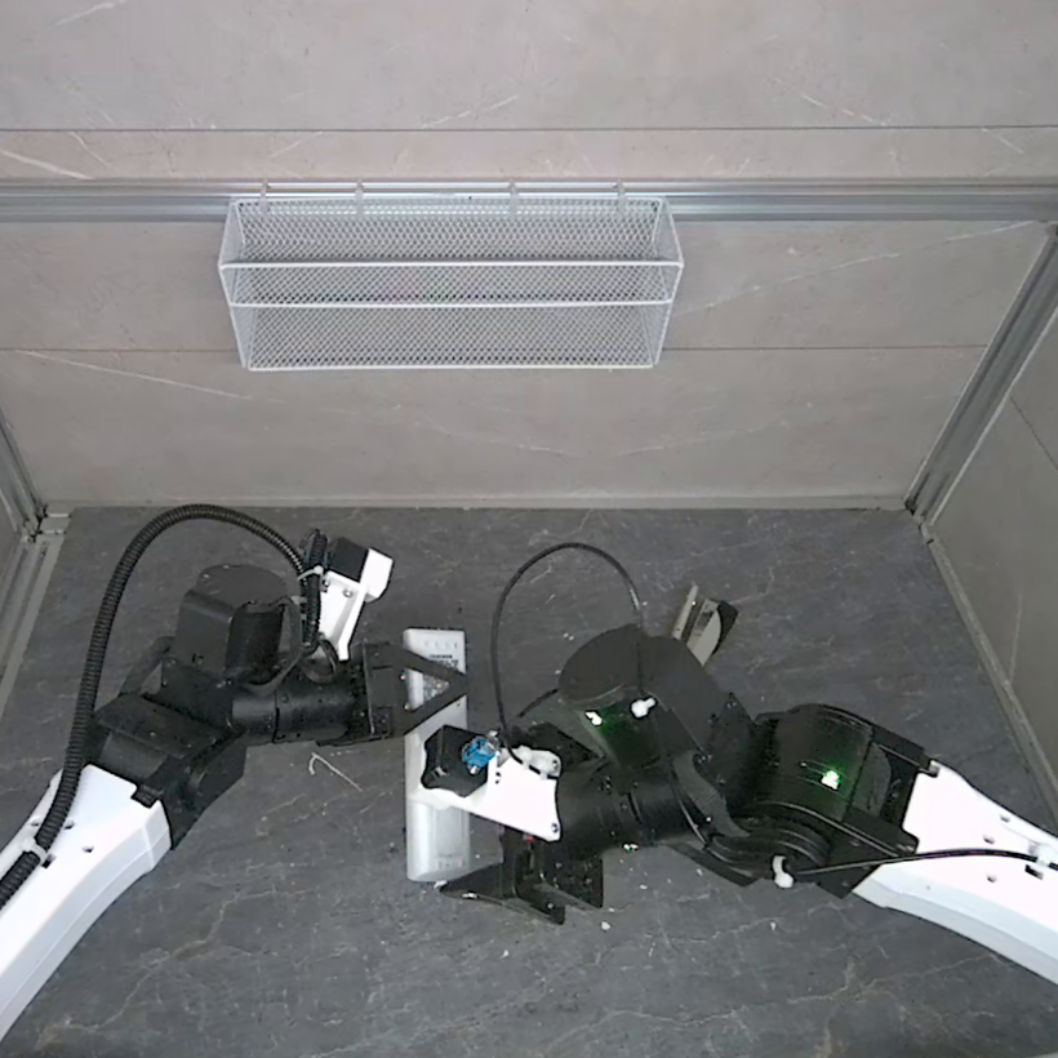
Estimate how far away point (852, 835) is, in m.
0.432
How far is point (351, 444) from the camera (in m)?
1.199
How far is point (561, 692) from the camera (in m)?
0.498
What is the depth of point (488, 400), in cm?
114.5
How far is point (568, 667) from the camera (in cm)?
51.3
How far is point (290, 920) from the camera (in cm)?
88.9
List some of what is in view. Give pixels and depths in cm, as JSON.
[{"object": "small white bent wire", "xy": [314, 755], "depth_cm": 99.9}]
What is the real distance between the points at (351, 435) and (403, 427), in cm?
6.7
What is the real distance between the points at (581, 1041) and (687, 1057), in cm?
9.1
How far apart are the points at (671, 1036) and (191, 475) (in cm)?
85.6
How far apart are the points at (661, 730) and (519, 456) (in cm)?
76.5
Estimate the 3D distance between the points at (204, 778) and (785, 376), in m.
0.873
